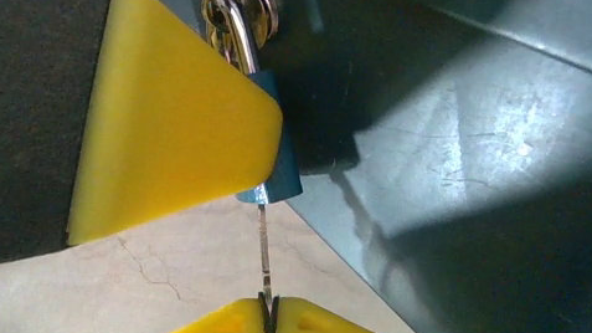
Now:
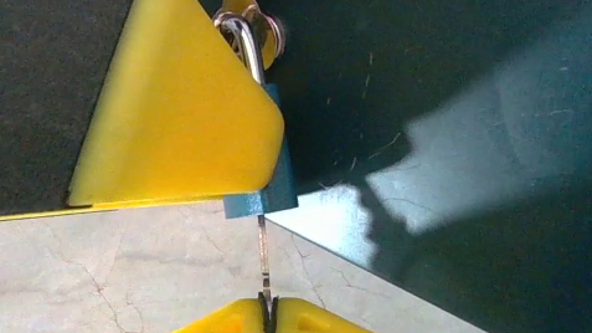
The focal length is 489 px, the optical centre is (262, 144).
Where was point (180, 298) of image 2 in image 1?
[202, 247]
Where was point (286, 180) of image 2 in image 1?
moved
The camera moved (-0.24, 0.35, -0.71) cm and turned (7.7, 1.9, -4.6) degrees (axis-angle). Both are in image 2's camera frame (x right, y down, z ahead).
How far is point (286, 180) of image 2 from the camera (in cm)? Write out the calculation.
Match in image 1: it moved, so can't triangulate
Depth ≈ 9.6 cm
